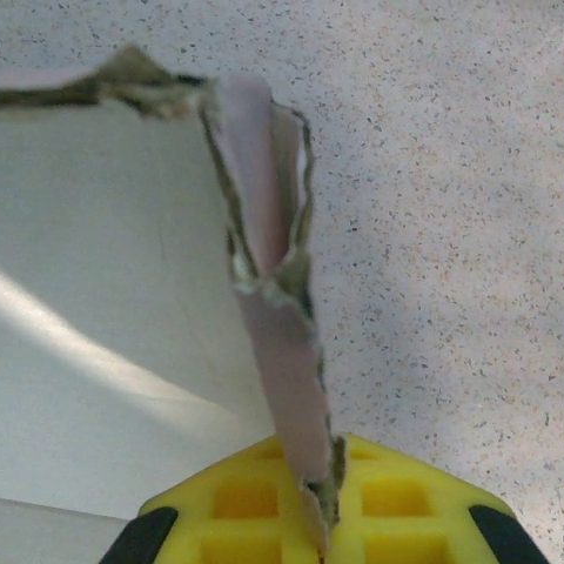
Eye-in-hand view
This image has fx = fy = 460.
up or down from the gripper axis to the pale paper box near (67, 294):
down
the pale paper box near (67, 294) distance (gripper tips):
16.7 cm
